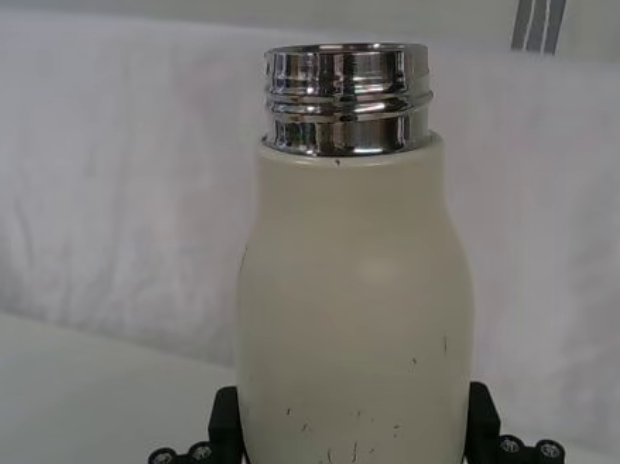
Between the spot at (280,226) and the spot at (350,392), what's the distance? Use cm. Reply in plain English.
Roughly 4.4 cm.
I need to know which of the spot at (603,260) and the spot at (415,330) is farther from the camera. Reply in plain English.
The spot at (603,260) sits farther back.
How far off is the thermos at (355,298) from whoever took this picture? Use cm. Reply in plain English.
The camera is 12.9 cm from the thermos at (355,298).
